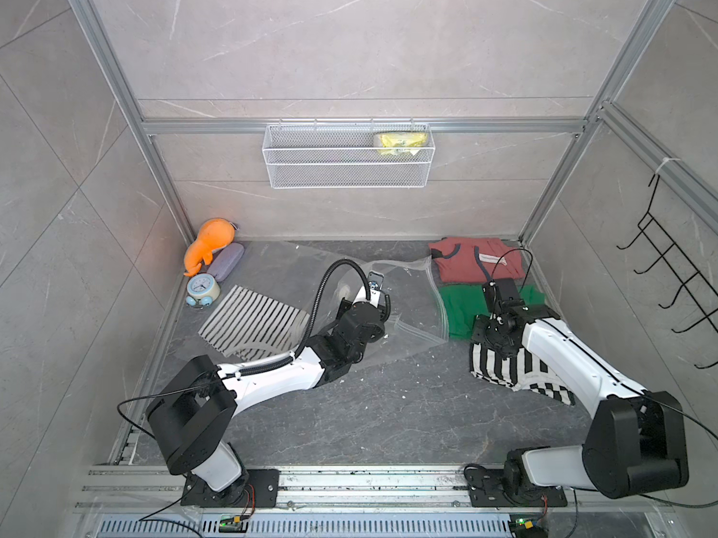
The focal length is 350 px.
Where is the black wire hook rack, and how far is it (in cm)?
(710, 307), 65.9 cm
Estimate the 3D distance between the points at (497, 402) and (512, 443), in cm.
9.5
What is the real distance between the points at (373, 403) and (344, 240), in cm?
57.6
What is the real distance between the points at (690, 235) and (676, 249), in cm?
3.5
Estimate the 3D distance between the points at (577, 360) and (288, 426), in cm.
62.3
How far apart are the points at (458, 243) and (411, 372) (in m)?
0.502
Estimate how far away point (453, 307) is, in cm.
102.3
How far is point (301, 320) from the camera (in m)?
1.011
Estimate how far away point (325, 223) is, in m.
1.217
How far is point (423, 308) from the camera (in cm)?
104.2
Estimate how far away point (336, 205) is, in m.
1.157
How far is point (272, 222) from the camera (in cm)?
121.1
